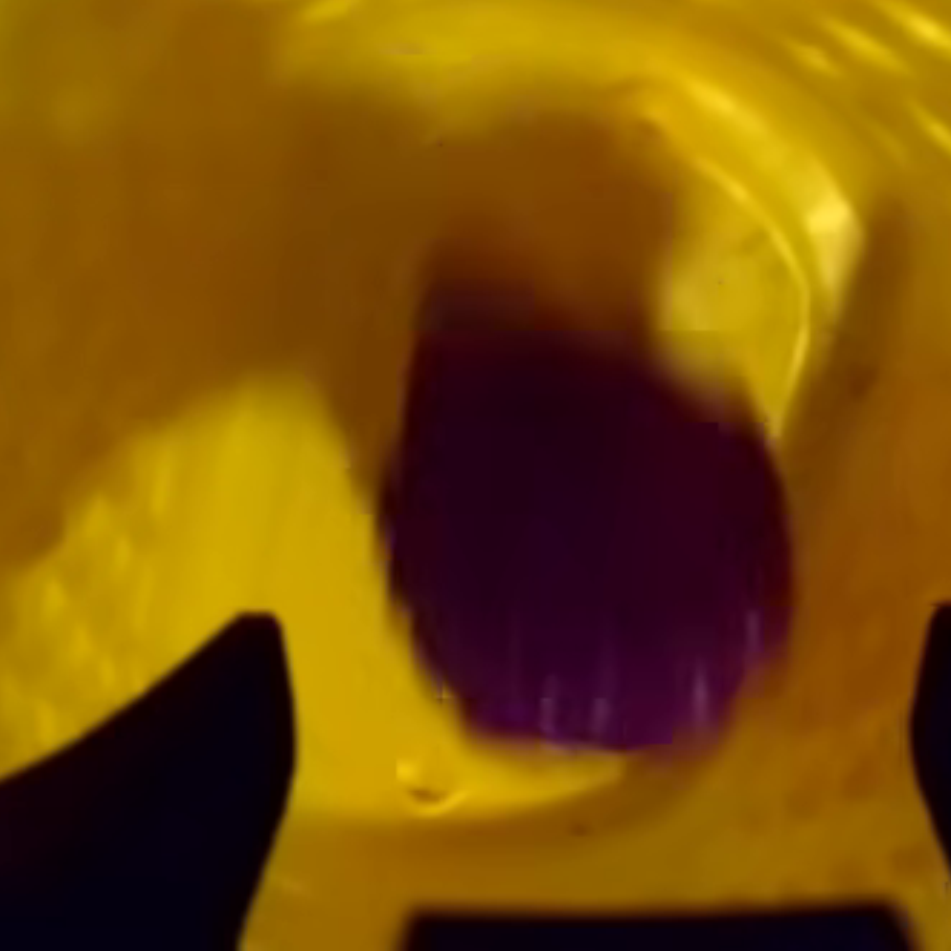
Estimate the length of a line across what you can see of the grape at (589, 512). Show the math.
Actual size ≈ 7.8 cm
Opposite edges: (564, 743), (608, 347)
Size in the image = √((608 - 564)² + (743 - 347)²) = 398 px
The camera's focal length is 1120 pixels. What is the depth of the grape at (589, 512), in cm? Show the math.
Depth = focal length · actual size / size in the image = 1120 · 7.8 / 398 = 21.9 cm
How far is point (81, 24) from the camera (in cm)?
13.3
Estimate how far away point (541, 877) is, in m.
0.258
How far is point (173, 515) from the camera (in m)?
0.226
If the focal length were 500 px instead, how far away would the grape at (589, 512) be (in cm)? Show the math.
Depth = focal length · actual size / size in the image = 500 · 7.8 / 398 = 9.8 cm
